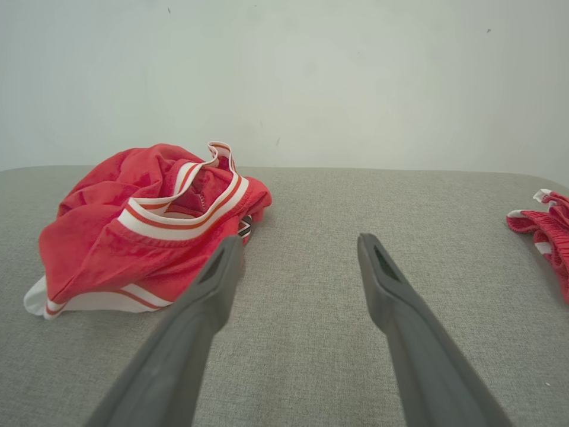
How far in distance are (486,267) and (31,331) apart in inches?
14.87

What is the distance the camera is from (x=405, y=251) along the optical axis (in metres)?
0.262

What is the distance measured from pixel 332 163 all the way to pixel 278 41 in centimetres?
25.4

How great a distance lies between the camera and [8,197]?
1.412 ft

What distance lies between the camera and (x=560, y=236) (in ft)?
0.706

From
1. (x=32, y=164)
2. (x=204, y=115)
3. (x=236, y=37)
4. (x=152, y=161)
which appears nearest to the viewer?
(x=152, y=161)

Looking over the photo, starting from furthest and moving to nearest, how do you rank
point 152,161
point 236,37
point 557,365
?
point 236,37
point 152,161
point 557,365

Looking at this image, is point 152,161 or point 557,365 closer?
point 557,365

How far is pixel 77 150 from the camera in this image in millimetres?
753

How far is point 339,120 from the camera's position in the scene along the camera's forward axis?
23.72 inches

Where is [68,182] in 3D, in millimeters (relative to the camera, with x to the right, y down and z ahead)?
(-327, -46, 463)

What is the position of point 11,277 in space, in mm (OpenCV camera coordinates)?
(-252, 59, 275)

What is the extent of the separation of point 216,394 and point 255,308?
6.5 cm

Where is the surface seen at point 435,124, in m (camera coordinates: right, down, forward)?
(0.303, -0.179, 0.566)

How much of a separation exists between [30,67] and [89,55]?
15.9 centimetres

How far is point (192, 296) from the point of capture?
0.081 metres

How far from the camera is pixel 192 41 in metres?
0.594

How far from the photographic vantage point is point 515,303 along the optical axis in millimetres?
203

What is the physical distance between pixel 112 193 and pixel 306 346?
7.34 inches

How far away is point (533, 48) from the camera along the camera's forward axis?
0.477 meters

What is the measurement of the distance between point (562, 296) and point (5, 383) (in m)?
0.418

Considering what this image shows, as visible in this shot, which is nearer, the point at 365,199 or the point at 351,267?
the point at 351,267
